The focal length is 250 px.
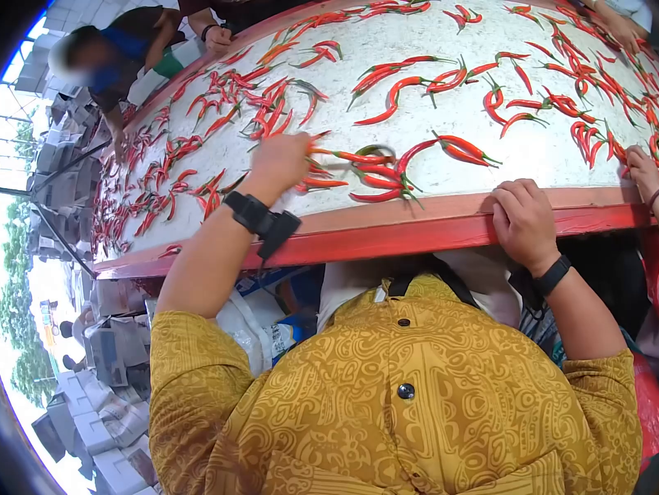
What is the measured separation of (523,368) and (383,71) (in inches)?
18.94

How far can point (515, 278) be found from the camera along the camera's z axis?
297mm

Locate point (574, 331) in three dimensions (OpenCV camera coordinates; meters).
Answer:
(0.302, 0.105, 0.190)

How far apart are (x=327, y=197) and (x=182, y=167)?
16.91 inches

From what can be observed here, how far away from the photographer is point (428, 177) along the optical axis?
0.347 m

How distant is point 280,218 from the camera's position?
322mm

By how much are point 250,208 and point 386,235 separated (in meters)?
0.187

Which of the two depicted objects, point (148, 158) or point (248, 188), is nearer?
point (248, 188)

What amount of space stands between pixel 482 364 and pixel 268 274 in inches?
25.08

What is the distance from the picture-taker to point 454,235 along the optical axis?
314 millimetres

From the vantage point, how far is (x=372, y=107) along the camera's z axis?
0.381 metres

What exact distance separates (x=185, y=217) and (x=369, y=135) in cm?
43.4

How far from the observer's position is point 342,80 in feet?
1.332

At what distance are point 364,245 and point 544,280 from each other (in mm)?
263

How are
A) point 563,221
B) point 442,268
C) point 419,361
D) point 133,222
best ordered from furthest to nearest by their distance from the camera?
point 133,222 > point 442,268 > point 563,221 > point 419,361

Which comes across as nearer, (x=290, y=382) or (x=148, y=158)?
(x=290, y=382)

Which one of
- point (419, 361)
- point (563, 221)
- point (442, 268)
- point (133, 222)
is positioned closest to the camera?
point (419, 361)

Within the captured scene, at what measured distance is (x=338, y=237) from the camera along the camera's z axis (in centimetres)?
37.5

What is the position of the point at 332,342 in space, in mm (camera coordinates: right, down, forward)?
(2, 85, 217)

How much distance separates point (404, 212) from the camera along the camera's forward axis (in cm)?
35.5

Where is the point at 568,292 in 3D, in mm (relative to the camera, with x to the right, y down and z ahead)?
(292, 56, 204)

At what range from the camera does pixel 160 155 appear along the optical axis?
597 mm
